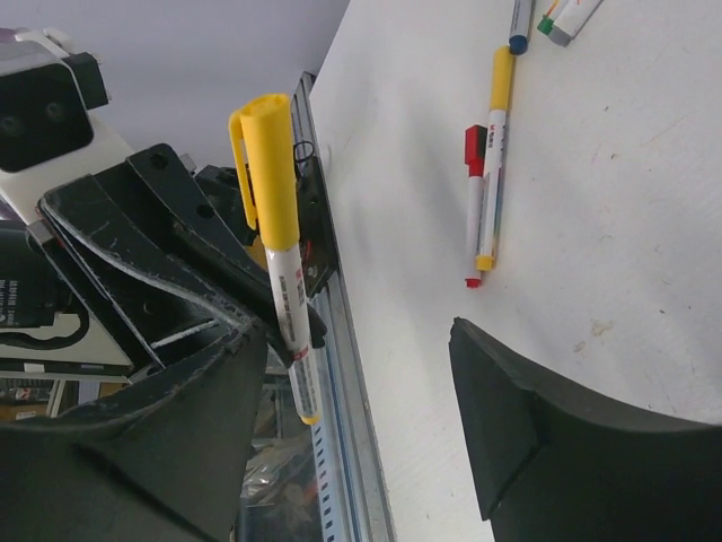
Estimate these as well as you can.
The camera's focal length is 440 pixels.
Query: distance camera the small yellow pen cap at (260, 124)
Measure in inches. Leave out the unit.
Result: 4.1
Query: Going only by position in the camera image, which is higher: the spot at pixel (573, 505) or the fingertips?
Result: The fingertips.
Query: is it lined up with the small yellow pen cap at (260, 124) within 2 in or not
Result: No.
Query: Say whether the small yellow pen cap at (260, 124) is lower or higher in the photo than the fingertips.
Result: Higher.
